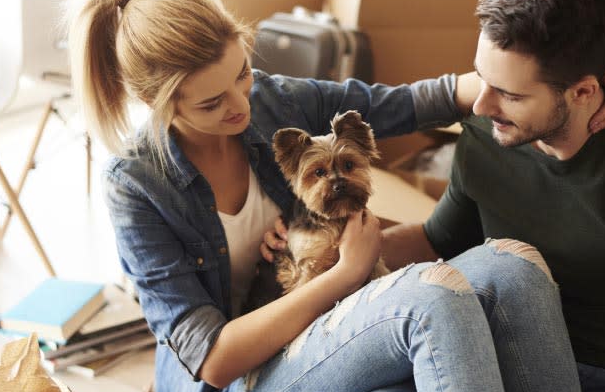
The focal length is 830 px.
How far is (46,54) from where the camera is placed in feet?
9.73

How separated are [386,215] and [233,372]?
1.03 meters

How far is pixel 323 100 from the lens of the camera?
1.73 m

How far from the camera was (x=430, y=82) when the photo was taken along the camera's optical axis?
5.66ft

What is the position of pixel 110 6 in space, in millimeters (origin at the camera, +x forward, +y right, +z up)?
(1489, -348, 343)

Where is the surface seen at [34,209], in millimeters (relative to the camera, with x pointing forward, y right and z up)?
(3383, -1111, -56)

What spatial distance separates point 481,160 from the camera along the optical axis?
66.9 inches

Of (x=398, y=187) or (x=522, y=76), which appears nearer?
(x=522, y=76)

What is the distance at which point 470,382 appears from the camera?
4.12 feet

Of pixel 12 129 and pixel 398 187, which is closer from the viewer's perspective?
pixel 398 187

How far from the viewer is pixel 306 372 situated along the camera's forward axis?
1418 millimetres

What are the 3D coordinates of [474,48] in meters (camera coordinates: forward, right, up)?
(2.91, 0.60, 0.51)

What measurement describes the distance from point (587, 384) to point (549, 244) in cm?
27

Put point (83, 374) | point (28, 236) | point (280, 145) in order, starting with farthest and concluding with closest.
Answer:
point (28, 236), point (83, 374), point (280, 145)

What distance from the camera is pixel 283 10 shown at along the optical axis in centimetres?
332

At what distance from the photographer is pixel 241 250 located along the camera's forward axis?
1.64m

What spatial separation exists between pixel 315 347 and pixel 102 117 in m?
0.57

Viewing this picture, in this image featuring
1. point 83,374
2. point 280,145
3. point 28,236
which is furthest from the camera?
point 28,236

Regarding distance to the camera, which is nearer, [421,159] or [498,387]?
[498,387]

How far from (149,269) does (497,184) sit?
0.72 meters

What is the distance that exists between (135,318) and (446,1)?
149 centimetres

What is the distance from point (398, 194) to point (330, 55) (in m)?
0.62

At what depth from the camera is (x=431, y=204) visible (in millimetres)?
2484
